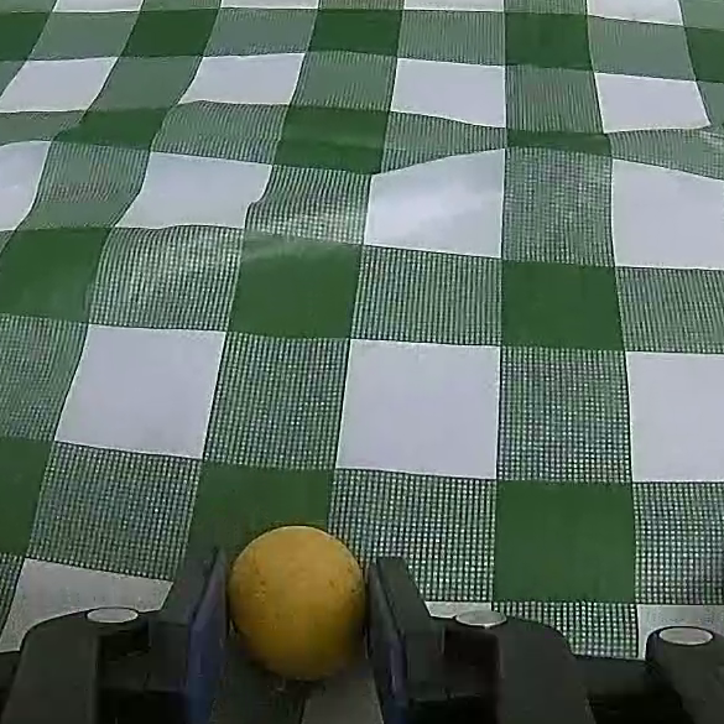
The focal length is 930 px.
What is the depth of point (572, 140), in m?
0.24
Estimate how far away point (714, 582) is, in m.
0.16
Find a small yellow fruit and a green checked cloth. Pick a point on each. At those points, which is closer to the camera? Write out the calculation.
Small yellow fruit: pixel (296, 582), depth: about 13.7 cm
Green checked cloth: pixel (516, 63), depth: about 26.6 cm
Depths: 13.7 < 26.6
Answer: small yellow fruit
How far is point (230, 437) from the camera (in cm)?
19.4
